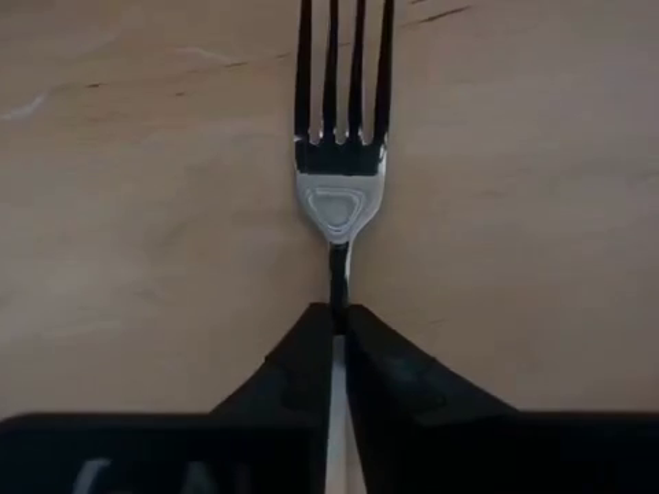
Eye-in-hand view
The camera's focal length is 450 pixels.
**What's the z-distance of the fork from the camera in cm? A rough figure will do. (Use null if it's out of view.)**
10

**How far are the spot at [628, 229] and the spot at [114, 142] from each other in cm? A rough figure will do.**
13

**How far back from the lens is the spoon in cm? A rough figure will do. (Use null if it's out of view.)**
null

